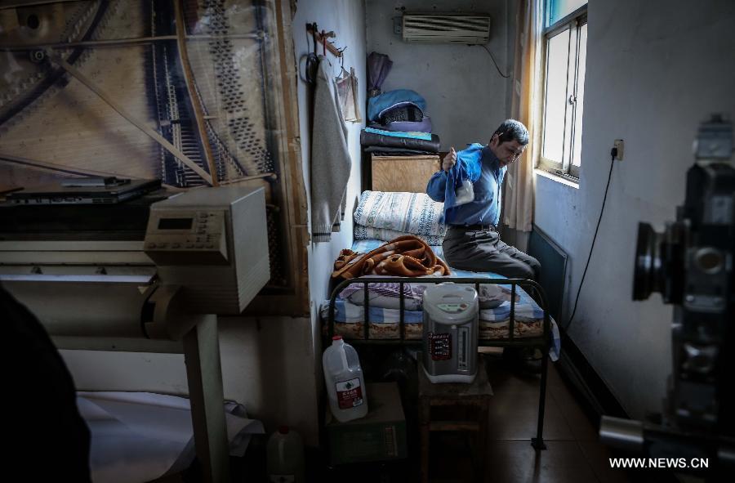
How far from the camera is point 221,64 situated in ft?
6.50

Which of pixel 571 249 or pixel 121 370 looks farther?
pixel 571 249

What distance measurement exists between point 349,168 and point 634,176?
1351 mm

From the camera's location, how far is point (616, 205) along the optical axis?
2656 mm

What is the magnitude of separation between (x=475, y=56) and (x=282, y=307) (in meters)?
4.27

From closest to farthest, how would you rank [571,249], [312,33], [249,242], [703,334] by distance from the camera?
[703,334] → [249,242] → [312,33] → [571,249]

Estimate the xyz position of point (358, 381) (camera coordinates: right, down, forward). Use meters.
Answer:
(-0.04, 0.61, 2.24)

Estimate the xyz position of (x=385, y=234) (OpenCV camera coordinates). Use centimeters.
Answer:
(14, -6, 404)

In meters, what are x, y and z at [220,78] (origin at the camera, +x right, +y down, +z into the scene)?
(-0.57, -0.63, 2.00)

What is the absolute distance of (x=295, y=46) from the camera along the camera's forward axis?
2029 mm

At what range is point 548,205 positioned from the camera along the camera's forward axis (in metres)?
3.90

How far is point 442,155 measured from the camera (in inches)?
211

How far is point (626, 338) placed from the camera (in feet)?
8.31

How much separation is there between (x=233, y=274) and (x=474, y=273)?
207 cm

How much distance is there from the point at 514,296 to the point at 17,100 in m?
2.27

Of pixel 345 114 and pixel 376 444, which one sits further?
pixel 345 114

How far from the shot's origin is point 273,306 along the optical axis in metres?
2.20

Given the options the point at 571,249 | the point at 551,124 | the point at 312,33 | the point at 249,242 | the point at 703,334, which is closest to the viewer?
the point at 703,334

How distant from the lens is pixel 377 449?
2.23 metres

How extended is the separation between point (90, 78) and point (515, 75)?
3.54 meters

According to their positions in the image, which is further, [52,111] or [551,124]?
[551,124]

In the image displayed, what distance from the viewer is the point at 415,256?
313 centimetres

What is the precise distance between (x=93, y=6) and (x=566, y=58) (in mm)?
3275
